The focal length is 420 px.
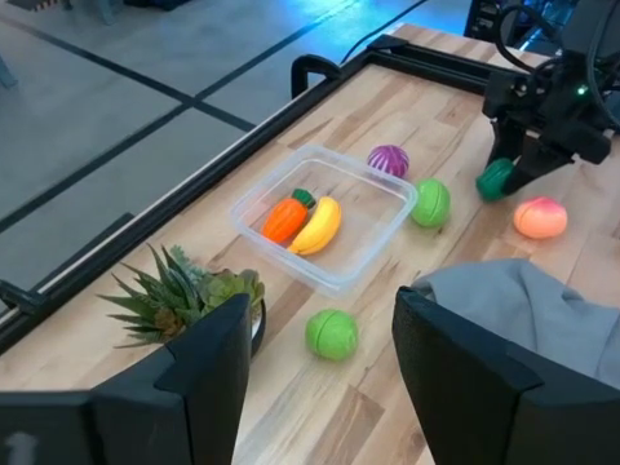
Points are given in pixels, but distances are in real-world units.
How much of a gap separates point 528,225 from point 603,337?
0.18 meters

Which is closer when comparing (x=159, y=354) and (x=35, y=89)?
(x=159, y=354)

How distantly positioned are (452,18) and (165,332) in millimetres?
3131

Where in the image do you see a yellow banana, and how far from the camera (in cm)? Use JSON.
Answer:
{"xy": [317, 225], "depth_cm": 50.5}

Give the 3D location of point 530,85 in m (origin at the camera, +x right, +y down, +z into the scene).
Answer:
(0.245, -0.164, 0.484)

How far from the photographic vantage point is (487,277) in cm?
43.5

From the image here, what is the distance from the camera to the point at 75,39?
9.434ft

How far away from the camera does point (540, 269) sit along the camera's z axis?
500 millimetres

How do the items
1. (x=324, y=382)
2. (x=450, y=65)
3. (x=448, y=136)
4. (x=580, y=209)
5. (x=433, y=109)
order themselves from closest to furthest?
(x=324, y=382) → (x=580, y=209) → (x=448, y=136) → (x=433, y=109) → (x=450, y=65)

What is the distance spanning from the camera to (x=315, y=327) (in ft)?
1.35

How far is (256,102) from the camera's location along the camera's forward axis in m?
2.28

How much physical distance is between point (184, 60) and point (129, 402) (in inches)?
115.42

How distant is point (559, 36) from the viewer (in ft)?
1.46

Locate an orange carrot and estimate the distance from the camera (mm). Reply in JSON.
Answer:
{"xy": [286, 216], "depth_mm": 509}

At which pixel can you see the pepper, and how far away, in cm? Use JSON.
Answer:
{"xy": [495, 180], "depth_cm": 54.5}

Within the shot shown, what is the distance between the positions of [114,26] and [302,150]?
10.148ft

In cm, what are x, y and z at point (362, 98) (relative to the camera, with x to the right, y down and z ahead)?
(9.0, -23.4, 74.1)

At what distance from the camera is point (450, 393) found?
3.06 inches

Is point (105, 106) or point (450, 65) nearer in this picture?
point (450, 65)

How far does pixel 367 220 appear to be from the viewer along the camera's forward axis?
0.55 metres
